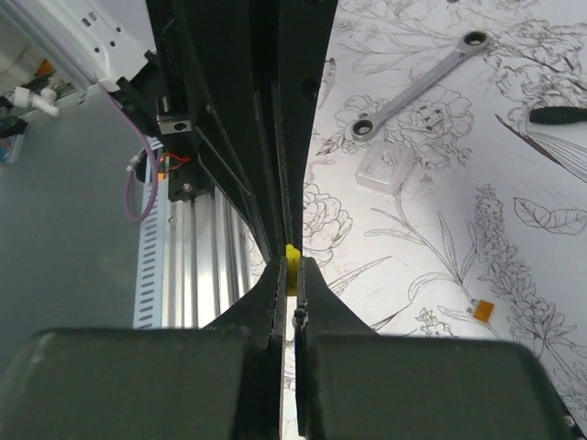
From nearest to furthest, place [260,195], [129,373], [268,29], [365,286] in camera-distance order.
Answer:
1. [129,373]
2. [268,29]
3. [260,195]
4. [365,286]

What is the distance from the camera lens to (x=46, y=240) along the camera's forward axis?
1.915ft

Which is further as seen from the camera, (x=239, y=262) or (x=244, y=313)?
(x=239, y=262)

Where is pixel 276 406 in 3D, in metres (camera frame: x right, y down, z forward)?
(-0.004, 0.033, 0.064)

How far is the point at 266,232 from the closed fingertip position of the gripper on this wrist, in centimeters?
1.8

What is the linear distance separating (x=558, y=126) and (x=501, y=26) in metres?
0.194

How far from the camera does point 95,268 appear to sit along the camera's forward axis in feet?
1.691

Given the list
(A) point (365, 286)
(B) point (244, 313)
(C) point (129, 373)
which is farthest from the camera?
(A) point (365, 286)

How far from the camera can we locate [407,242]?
1.264 ft

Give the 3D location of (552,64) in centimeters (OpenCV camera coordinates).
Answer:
(31.5, -19.4, 43.9)

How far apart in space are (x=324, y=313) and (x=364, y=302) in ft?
0.969

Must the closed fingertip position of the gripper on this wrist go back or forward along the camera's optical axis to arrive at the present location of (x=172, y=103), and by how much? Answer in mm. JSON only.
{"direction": "forward", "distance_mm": 33}

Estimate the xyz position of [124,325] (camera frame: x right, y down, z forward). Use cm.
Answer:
(-21.6, 13.0, 44.9)

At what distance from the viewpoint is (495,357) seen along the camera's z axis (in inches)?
1.30

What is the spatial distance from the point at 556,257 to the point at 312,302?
1.112 ft

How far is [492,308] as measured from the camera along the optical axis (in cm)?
32.9

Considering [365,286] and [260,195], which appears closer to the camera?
[260,195]

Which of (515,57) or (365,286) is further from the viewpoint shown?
(515,57)

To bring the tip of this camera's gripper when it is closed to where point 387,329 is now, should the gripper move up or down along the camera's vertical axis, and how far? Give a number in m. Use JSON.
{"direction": "down", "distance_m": 0.087}

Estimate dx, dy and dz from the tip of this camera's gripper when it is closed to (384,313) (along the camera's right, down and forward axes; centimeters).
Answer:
(9.3, 7.3, 20.8)

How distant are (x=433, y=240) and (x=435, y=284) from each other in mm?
48

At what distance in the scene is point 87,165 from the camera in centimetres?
64.4

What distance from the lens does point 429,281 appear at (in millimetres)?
358

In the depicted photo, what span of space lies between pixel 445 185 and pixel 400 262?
0.347 ft

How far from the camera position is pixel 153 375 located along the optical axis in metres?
0.032

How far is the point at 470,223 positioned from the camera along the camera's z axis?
374 millimetres

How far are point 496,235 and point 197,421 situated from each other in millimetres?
392
